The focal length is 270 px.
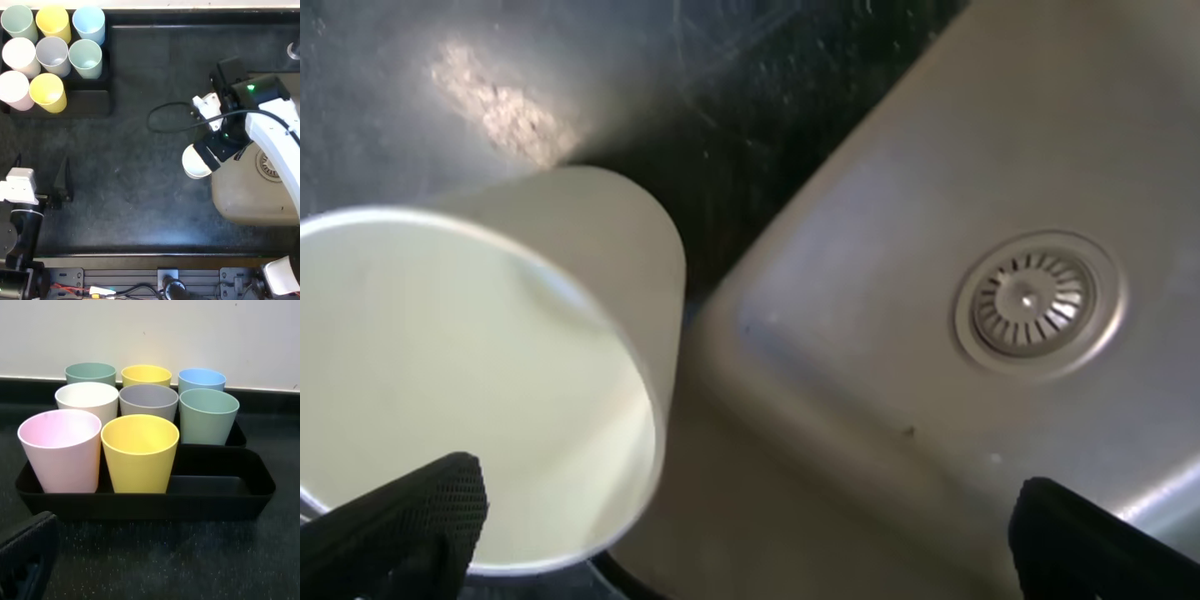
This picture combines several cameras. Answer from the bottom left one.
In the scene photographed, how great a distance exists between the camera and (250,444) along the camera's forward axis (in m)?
0.416

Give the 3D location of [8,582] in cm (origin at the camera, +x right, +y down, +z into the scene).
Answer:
(-3.8, 3.6, 7.6)

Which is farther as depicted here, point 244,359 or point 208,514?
point 244,359

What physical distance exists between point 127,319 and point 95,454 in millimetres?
260

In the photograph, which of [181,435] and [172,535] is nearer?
[172,535]

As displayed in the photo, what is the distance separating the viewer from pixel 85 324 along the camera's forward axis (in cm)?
43.3

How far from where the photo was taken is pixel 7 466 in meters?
0.353

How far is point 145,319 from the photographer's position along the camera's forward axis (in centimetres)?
42.6

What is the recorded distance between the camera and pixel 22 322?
17.14 inches

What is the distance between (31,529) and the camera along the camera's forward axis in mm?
88

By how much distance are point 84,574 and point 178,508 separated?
10.4 centimetres

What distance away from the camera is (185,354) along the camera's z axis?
45.4cm

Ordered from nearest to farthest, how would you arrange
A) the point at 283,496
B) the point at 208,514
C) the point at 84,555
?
1. the point at 84,555
2. the point at 208,514
3. the point at 283,496

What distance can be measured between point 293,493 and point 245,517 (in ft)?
0.311

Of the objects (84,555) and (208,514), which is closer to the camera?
(84,555)

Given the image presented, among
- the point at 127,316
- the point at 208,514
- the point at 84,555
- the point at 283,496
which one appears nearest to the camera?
the point at 84,555

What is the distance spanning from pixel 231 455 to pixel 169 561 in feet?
0.487

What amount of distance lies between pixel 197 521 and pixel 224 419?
123 mm

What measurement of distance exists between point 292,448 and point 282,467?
66mm

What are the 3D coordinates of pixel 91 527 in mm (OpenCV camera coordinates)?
(-57, 78, 275)

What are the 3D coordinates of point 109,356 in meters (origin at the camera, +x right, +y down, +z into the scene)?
(-0.067, -0.156, 0.458)

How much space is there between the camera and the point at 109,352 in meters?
0.454

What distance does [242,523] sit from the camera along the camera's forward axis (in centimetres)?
28.2
